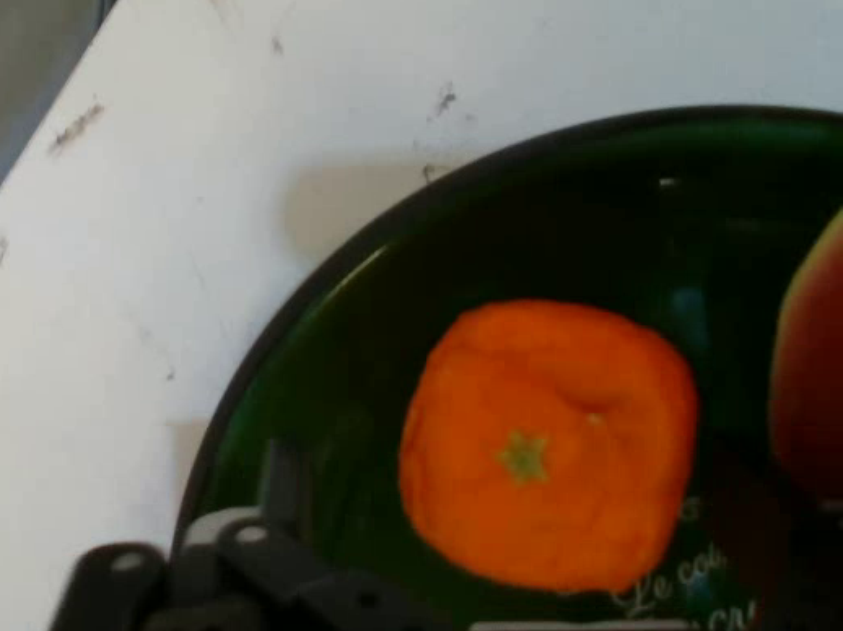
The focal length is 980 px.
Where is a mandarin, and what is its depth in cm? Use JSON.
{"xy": [552, 443], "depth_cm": 18.5}
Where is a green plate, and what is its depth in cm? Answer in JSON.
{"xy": [323, 345], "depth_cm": 20.2}
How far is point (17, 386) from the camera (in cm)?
23.8
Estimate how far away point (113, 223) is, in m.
0.23
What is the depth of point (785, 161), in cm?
18.7
